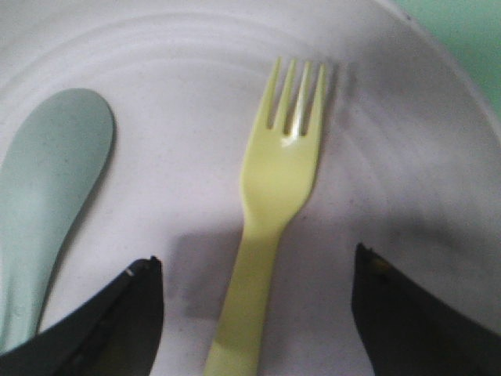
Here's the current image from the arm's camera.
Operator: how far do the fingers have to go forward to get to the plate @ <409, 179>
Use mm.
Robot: 26 millimetres
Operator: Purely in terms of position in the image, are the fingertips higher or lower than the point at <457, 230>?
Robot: lower
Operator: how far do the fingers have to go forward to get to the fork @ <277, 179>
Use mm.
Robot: 28 millimetres
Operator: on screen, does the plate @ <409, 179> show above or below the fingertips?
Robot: above
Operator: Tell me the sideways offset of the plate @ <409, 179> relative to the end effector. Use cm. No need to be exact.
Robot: 5 centimetres right
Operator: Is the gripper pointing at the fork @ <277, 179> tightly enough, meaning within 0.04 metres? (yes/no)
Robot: yes
